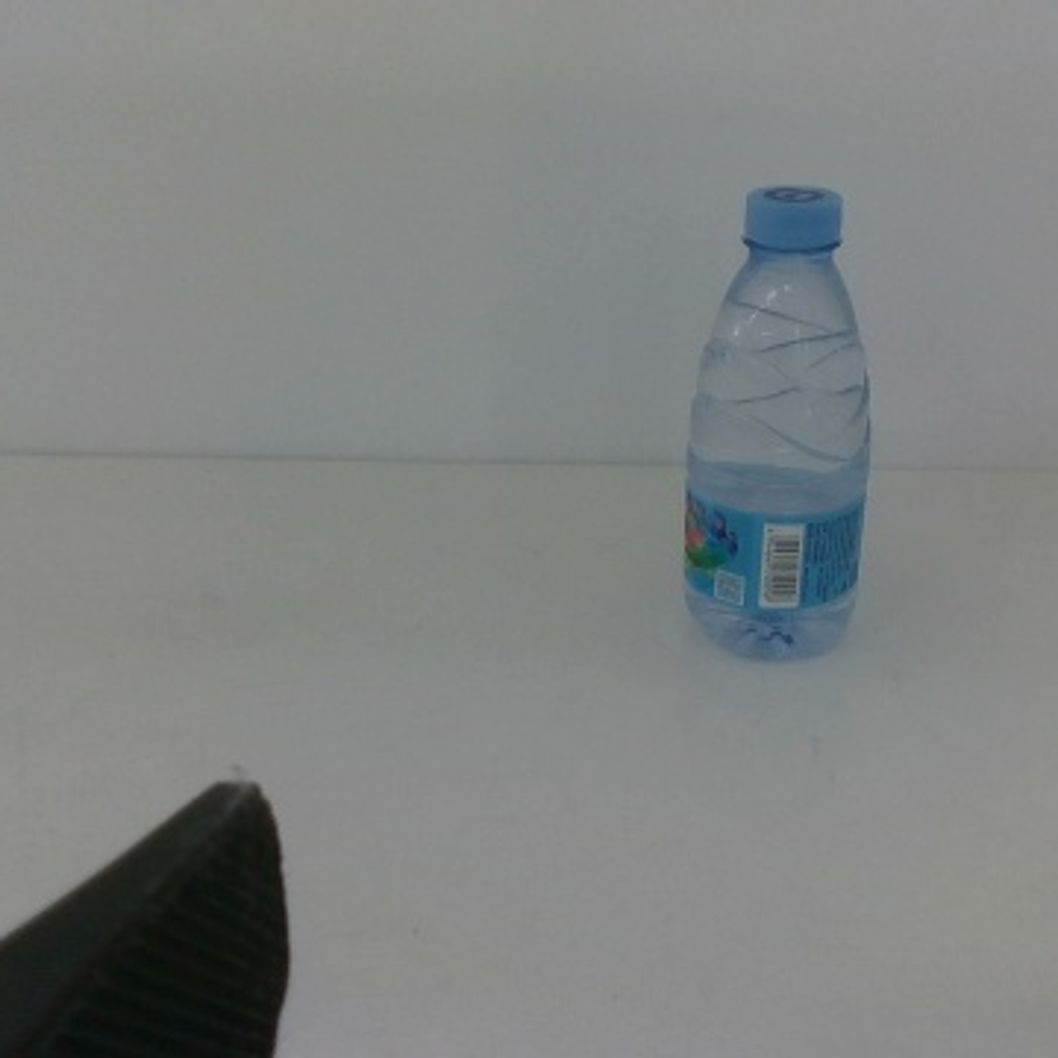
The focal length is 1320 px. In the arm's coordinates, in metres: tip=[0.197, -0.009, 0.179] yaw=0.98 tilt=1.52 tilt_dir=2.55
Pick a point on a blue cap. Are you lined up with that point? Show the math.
Blue cap: at (792, 216)
Spot straight below the gripper: below the picture
Error right in the picture ≈ 0.047 m
Error up in the picture ≈ 0.334 m
Picture right, in the arm's axes = (cos(yaw), sin(yaw)) = (cos(0.98), sin(0.98)) = (0.557, 0.830)
Picture up, in the arm's axes = (-sin(yaw), cos(yaw)) = (-0.830, 0.557)
Move = error right × picture right + error up × picture up = 0.047 × (0.557, 0.830) + 0.334 × (-0.830, 0.557) = (-0.251, 0.225) m
Goal = tip + move = (0.197, -0.009) + (-0.251, 0.225) = (-0.054, 0.216) m
Distance to move = √((-0.251)² + 0.225²) = 0.337 m
Lined up (within 0.02 m)? 0.337 ≥ 0.02, so no
